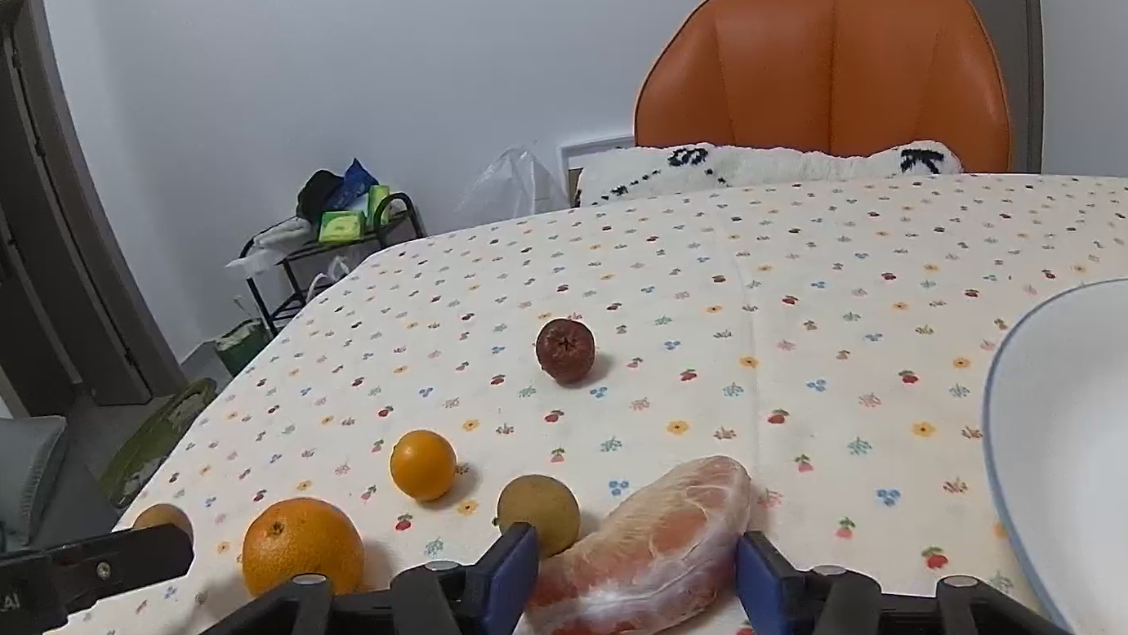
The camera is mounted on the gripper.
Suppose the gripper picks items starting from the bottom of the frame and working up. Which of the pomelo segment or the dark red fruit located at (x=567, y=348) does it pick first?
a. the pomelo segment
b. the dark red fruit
a
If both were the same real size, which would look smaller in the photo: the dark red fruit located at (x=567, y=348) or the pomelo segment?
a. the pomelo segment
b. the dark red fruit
b
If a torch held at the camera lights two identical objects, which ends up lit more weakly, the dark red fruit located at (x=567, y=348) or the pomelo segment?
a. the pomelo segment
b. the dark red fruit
b
